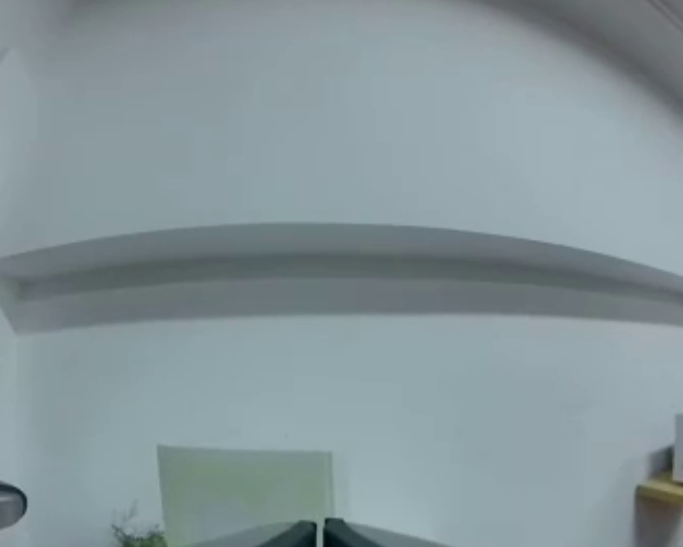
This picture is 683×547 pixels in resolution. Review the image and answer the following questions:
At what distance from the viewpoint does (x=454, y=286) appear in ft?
2.756

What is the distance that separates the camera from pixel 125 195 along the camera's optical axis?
62.2 centimetres

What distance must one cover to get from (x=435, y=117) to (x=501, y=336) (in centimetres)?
62.2

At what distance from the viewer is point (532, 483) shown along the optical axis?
0.667 m

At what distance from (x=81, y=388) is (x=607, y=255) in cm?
148.1

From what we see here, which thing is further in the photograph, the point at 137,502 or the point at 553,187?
the point at 553,187

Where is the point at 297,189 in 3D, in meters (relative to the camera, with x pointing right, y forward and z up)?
(-0.092, 0.679, 0.179)

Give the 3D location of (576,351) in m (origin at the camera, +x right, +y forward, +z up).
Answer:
(0.749, 0.846, -0.200)

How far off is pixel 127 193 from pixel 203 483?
628 mm

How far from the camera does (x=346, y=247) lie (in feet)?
2.557

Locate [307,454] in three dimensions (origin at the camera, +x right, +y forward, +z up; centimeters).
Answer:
(-3.3, 26.2, -17.1)

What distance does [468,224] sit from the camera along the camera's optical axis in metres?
0.720

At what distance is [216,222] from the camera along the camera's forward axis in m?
0.624

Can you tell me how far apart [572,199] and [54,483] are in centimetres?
161.0

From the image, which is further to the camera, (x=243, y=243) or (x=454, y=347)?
(x=454, y=347)

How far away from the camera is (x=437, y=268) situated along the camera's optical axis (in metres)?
0.852

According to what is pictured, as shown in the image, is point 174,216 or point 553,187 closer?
point 174,216

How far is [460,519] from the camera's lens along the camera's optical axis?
0.604m

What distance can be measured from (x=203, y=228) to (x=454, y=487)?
0.846 m

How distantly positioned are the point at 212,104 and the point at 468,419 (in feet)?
3.358

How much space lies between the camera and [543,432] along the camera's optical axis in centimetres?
72.9
